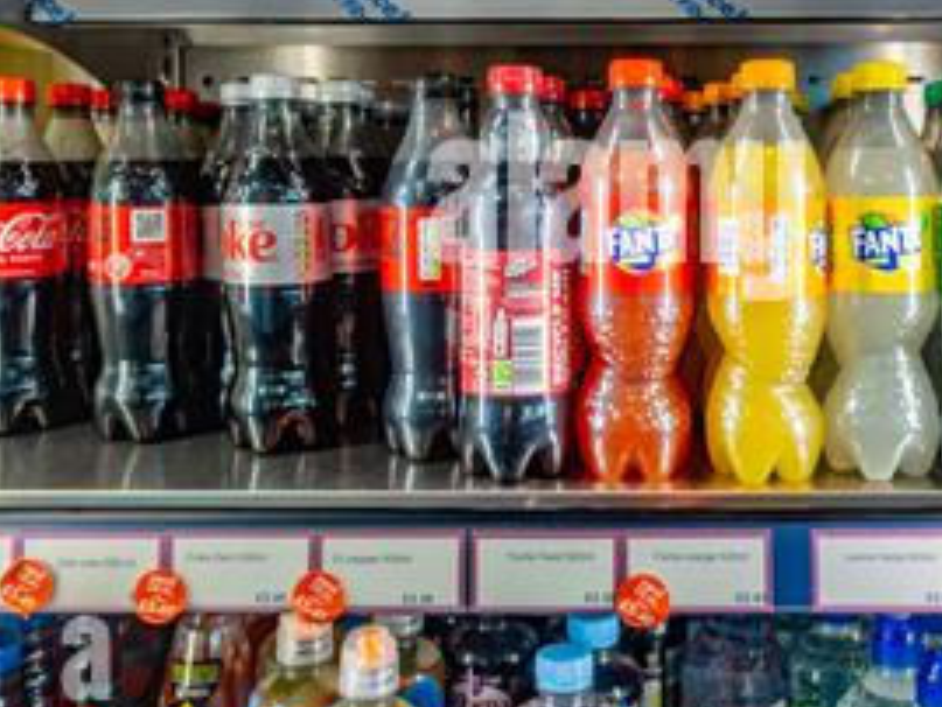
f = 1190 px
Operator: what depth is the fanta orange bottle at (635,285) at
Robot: 663 millimetres, roughly.
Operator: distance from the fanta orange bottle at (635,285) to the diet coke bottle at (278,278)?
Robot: approx 219 millimetres
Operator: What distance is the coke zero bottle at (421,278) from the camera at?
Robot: Its depth is about 710 millimetres.
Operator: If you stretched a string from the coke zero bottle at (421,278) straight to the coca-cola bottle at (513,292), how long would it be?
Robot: That's roughly 79 millimetres.
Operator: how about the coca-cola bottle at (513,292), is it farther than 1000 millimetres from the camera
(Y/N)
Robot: N
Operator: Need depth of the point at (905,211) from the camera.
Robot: The point at (905,211) sits about 671 millimetres away.
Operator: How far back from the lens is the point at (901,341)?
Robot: 701 millimetres from the camera.
